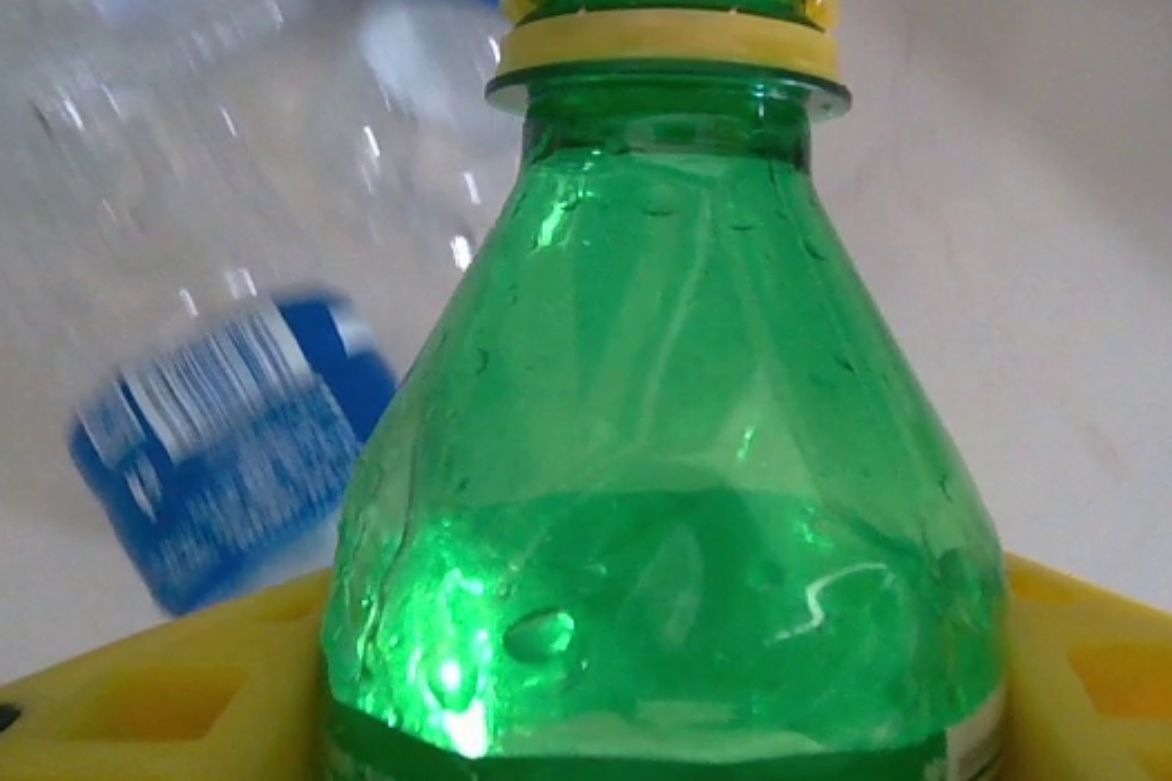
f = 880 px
Set the gripper width for the barcode label at [219, 375]: how wide is it? -> roughly 1.7 centimeters
I need to know which of the barcode label at [219, 375] and the green bottle is farther from the camera. -> the barcode label
